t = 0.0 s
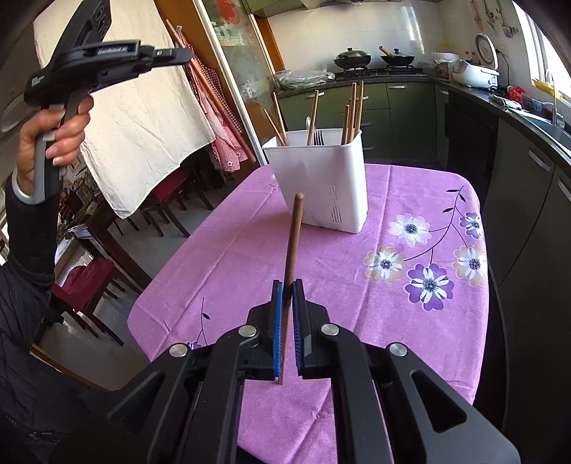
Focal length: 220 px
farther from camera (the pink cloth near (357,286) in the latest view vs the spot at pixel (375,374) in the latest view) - The pink cloth near (357,286) in the latest view.
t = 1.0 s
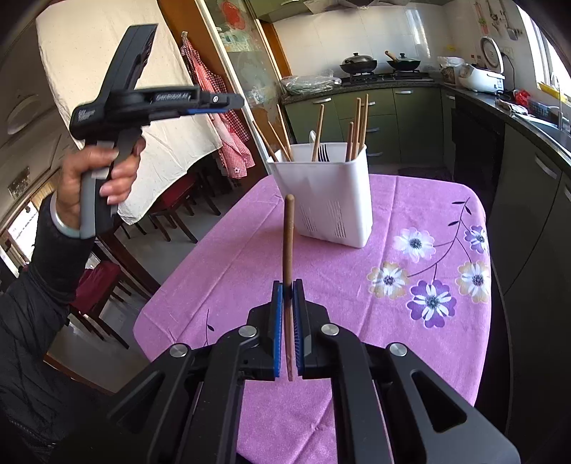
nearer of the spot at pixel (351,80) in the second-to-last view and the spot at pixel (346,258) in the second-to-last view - The spot at pixel (346,258) in the second-to-last view.
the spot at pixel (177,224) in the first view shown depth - 175.4 centimetres.
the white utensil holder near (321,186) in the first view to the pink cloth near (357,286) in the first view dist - 14.9 centimetres.
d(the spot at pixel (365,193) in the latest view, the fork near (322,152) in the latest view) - 8.7 centimetres.
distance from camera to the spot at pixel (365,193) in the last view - 28.8 centimetres.
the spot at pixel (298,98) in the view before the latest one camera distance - 148.5 centimetres.
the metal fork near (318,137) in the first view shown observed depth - 30.8 centimetres.
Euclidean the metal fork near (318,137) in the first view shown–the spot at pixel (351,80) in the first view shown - 145.0 centimetres.
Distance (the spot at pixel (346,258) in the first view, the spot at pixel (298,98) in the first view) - 160.8 centimetres.
